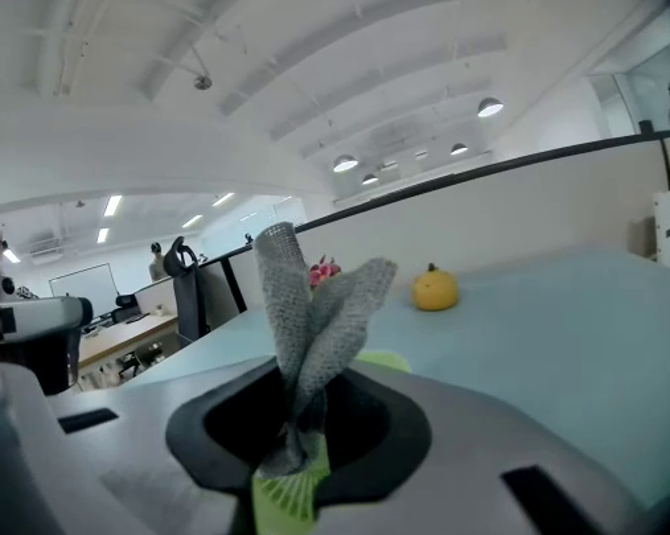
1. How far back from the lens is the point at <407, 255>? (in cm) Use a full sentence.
The point at <407, 255> sits 54.0cm from the camera.
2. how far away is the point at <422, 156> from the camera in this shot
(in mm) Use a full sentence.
The estimated depth of the point at <422, 156> from the camera is 4873mm.
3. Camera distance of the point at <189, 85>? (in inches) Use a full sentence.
The point at <189, 85> is at a depth of 63.0in.
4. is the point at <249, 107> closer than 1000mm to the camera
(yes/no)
no
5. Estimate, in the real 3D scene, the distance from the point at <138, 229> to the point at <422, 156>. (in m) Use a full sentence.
The vector from the point at <138, 229> to the point at <422, 156> has a length of 7.683m.
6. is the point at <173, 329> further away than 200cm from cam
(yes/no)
no
